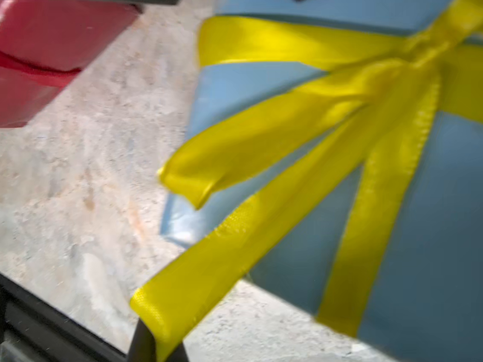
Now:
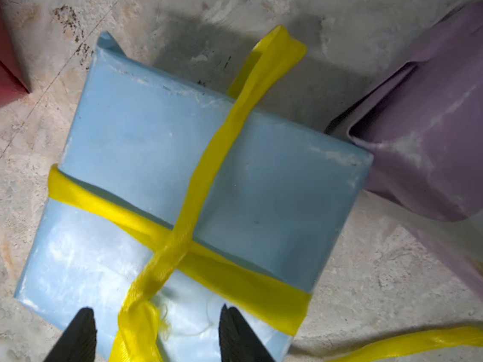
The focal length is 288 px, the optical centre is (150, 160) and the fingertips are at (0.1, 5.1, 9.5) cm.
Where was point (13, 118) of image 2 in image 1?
[124, 53]
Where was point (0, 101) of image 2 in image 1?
[108, 33]
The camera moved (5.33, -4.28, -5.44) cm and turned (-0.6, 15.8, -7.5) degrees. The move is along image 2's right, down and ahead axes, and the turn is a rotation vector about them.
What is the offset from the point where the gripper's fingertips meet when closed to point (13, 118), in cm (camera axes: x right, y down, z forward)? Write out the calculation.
Match in image 1: (124, 53)
Lens distortion: small
With the camera's turn undone = (124, 53) rotated by (0.6, -15.8, 7.5) degrees = (56, 35)
Parallax in y = 35 - 118 = -83 px
Pixels from centre = 35 - 160 = -125 px
Depth = (focal length · move down - pixels from centre · move ahead) / parallax = (288 · (-4.28) - (-125) · (-5.44)) / (-83) = (-1232.64 - 680) / (-83) = -1912.64 / (-83) = 23.0 cm
Right of the camera ≈ -11.1 cm
Down from the camera ≈ -3.1 cm
From the fingertips = (right, down, depth) - fingertips = (-11.1, -3.1, 23.0) - (0.1, 5.1, 9.5) = (-11.2, -8.2, 13.5) cm
If I closed now, would that point be between the fingertips? no
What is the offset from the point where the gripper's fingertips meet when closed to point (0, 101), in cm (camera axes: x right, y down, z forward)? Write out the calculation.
Match in image 1: (108, 33)
Lens distortion: small
With the camera's turn undone = (108, 33) rotated by (0.6, -15.8, 7.5) degrees = (40, 9)
Parallax in y = 9 - 101 = -92 px
Pixels from centre = 9 - 160 = -151 px
Depth = (focal length · move down - pixels from centre · move ahead) / parallax = (288 · (-4.28) - (-151) · (-5.44)) / (-92) = (-1232.64 - 821.44) / (-92) = -2054.08 / (-92) = 22.3 cm
Right of the camera ≈ -11.7 cm
Down from the camera ≈ -4.2 cm
From the fingertips = (right, down, depth) - fingertips = (-11.7, -4.2, 22.3) - (0.1, 5.1, 9.5) = (-11.8, -9.3, 12.8) cm
If I closed now, would that point be between the fingertips? no
